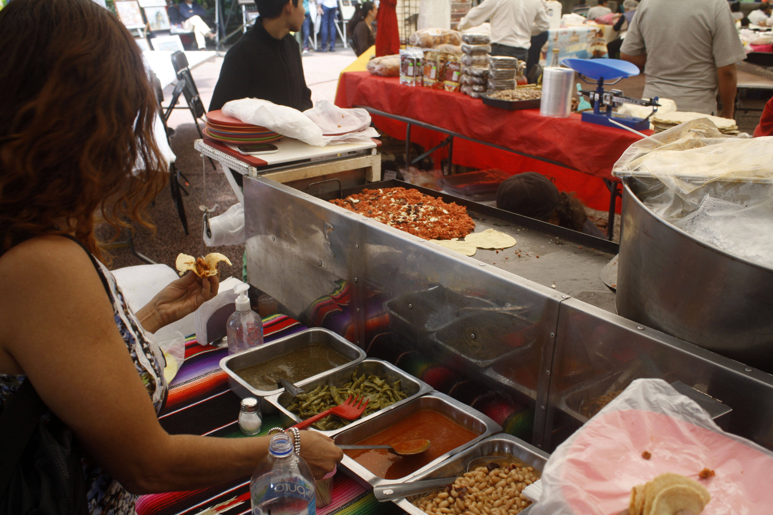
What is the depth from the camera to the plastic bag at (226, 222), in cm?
256.4
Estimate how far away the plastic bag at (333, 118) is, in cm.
253.3
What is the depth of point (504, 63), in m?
3.74
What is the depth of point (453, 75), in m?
4.20
